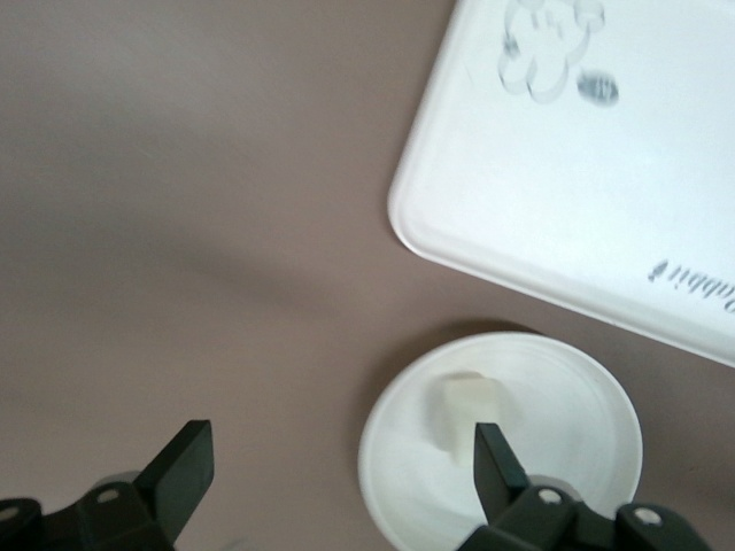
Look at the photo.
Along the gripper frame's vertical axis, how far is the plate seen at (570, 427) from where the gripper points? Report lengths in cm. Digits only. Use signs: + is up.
-6.2
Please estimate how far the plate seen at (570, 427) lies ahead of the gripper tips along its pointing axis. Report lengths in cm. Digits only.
16.1
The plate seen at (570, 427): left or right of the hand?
right
